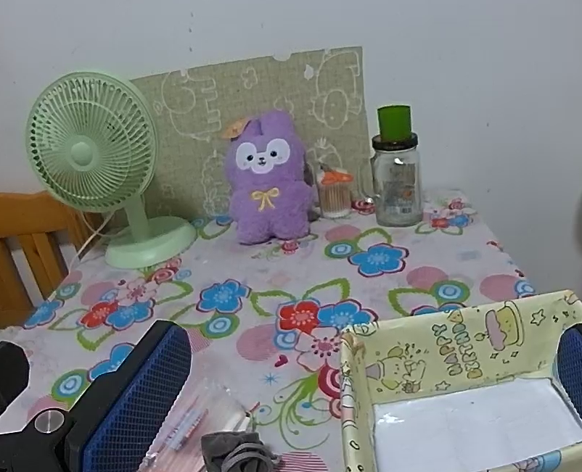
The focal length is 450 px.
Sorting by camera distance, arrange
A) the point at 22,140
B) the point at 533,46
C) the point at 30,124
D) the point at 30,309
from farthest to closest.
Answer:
the point at 30,309, the point at 22,140, the point at 533,46, the point at 30,124

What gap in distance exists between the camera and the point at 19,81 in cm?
77.2

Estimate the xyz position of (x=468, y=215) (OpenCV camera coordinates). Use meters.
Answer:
(0.289, -0.031, 0.692)

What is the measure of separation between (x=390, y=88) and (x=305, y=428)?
592 mm

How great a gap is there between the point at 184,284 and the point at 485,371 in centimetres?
43.9

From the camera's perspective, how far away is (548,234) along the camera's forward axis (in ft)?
2.758

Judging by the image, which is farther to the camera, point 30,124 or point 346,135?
point 346,135

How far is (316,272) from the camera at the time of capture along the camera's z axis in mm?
617

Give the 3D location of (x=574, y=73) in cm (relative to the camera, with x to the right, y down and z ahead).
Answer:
(53.5, -31.0, 69.0)

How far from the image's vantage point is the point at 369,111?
2.512 feet

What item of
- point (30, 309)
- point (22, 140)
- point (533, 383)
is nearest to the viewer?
point (533, 383)

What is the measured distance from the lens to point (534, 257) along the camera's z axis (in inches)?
34.14

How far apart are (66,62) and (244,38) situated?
1.206ft

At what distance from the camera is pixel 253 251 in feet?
2.305

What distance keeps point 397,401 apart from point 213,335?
0.797ft

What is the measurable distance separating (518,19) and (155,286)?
0.765 meters

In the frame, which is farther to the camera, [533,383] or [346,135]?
[346,135]

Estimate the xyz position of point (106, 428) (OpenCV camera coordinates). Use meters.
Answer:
(-0.037, 0.037, 0.076)

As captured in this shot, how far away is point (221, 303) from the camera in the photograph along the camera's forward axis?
584 millimetres

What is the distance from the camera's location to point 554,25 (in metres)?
0.655

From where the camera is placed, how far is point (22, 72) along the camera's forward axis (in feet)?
2.506

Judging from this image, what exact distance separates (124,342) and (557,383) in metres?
0.482

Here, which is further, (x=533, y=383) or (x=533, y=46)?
(x=533, y=46)
